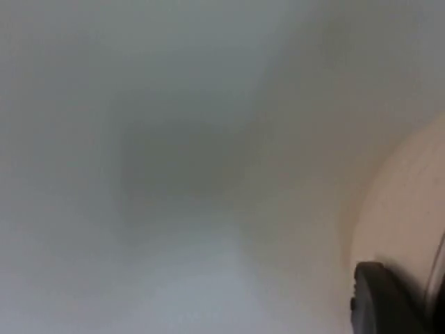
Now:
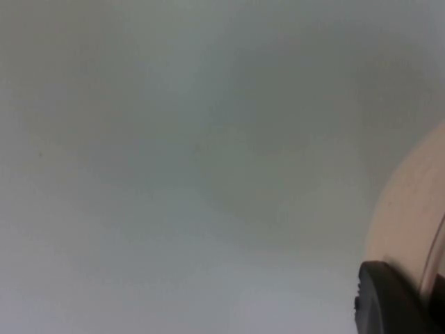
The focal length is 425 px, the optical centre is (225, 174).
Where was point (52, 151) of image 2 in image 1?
out of view
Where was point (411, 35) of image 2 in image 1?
out of view
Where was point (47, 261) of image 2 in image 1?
out of view
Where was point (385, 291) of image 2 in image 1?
on the gripper
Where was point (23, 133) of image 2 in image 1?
out of view
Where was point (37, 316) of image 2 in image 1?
out of view
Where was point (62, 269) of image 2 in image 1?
out of view
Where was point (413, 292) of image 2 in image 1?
on the gripper
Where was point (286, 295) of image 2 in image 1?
out of view
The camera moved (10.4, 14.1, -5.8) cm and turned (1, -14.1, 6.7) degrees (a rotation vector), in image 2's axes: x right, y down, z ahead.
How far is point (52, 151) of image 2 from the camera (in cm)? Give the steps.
Match in image 1: out of view, so can't triangulate
Depth by eye ≈ 20.5 cm
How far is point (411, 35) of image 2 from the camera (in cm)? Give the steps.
Match in image 1: out of view, so can't triangulate
Depth by eye ≈ 23.0 cm
